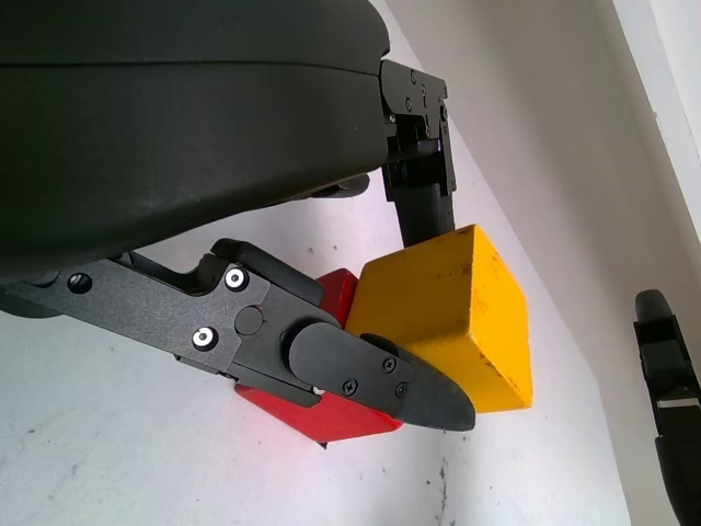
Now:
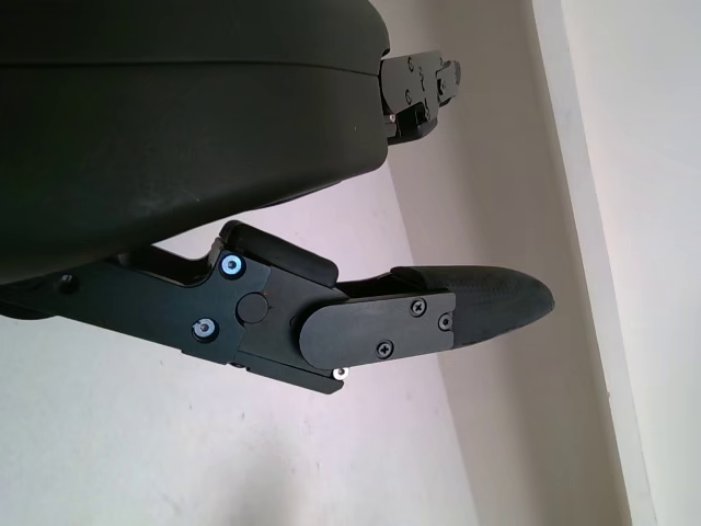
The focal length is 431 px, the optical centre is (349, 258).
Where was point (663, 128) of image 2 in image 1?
out of view
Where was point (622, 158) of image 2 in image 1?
out of view
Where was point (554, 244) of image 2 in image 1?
out of view
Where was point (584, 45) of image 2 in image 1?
out of view
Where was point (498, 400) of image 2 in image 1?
[548, 144]
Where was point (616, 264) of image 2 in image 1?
out of view
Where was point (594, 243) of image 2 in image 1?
out of view
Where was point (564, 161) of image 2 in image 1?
out of view
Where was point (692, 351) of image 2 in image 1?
out of view
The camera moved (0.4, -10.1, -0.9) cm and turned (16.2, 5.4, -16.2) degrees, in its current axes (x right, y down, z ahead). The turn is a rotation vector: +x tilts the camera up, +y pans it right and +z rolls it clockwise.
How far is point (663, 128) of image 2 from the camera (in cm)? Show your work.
In image 1: out of view, so can't triangulate
Estimated depth ≈ 37.7 cm
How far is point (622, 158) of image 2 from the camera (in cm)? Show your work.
In image 1: out of view, so can't triangulate
Estimated depth ≈ 39.6 cm
